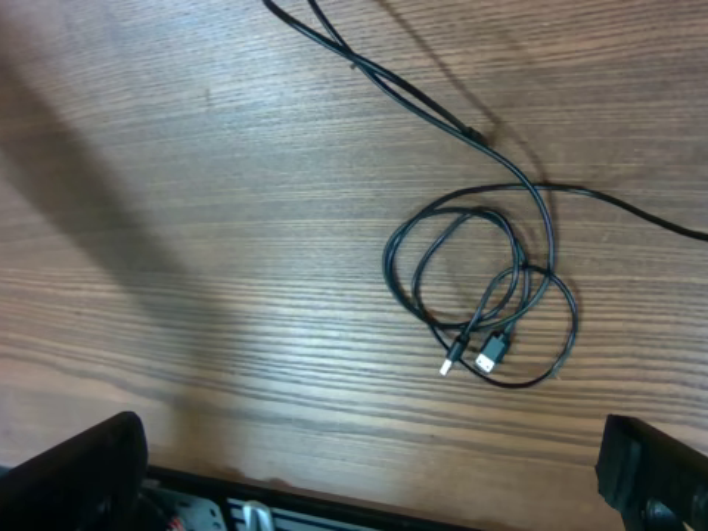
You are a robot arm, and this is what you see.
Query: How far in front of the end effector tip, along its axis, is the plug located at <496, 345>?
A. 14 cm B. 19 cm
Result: B.
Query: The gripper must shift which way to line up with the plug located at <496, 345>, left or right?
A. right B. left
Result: A.
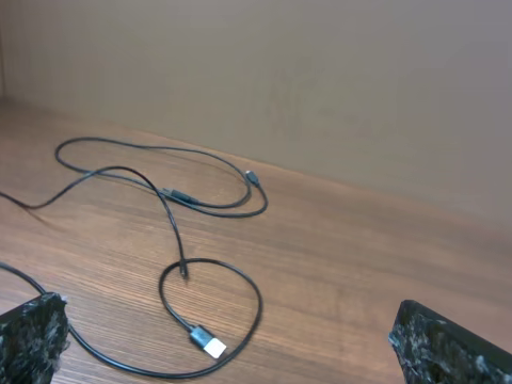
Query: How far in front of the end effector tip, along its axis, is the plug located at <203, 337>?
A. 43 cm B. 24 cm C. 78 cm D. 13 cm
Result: D.
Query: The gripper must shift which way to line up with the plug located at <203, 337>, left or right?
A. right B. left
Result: B.
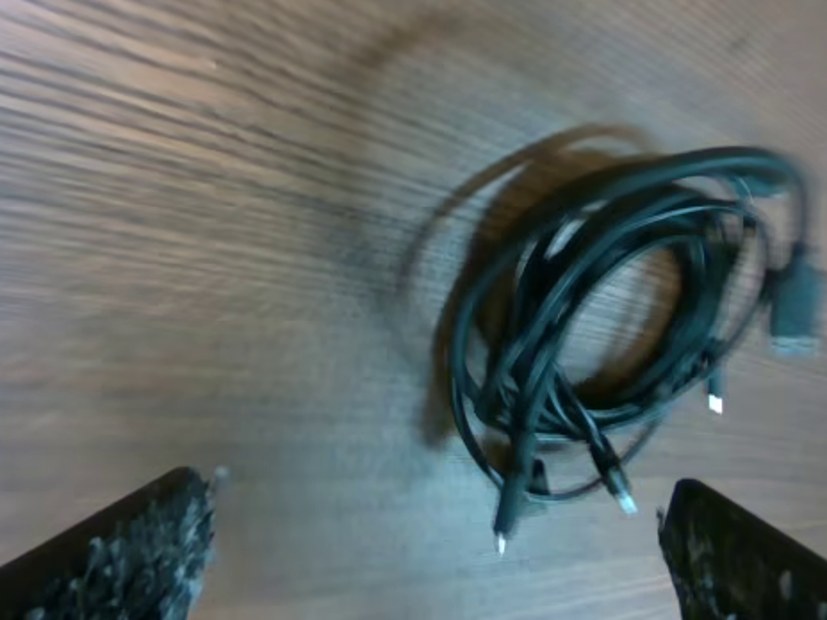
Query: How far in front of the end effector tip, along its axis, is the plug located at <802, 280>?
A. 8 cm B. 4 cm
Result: A.
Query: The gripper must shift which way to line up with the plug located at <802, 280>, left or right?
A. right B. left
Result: A.
